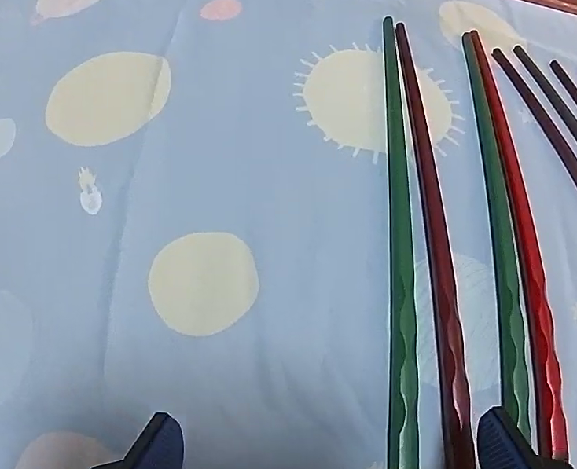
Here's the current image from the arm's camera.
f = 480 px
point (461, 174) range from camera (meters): 0.172
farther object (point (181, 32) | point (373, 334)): point (181, 32)
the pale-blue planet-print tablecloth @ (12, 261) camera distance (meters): 0.142
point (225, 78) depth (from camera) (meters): 0.187
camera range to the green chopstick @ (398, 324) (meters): 0.139
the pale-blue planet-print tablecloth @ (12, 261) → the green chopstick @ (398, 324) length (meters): 0.126
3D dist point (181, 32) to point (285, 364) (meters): 0.153
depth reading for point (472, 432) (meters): 0.123
